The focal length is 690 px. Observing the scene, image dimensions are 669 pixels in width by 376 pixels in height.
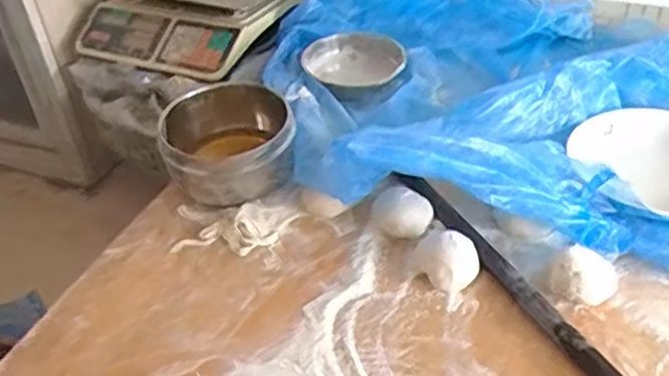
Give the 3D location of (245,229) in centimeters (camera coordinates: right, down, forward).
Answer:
(-9.9, 4.7, 77.5)

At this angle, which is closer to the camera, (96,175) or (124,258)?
(124,258)

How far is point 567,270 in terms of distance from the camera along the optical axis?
66.1 cm

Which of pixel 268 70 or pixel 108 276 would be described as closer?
pixel 108 276

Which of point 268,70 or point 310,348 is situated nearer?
point 310,348

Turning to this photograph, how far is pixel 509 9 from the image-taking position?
3.510ft

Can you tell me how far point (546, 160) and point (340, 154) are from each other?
22.6 centimetres

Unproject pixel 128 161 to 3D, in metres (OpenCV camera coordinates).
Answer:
(-0.370, -0.048, 1.244)

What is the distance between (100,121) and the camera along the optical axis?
3.776ft

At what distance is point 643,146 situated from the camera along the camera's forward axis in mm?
834

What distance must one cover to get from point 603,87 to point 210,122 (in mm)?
489

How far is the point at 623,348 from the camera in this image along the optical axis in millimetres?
640

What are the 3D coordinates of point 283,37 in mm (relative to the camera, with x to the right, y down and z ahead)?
(-76, -224, 1037)

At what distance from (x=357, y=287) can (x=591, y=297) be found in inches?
9.04

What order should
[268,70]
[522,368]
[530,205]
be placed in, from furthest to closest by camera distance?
[268,70] > [530,205] > [522,368]

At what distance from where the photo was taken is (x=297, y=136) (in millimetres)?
804

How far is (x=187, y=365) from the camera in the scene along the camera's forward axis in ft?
2.193

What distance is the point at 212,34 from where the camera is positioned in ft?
3.532

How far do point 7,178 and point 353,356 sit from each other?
1105 mm

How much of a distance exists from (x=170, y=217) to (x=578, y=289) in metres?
0.456

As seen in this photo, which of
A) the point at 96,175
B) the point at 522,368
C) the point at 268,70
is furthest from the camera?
the point at 96,175

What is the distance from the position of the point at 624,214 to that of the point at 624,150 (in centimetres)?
12.1

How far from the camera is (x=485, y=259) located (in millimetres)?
715
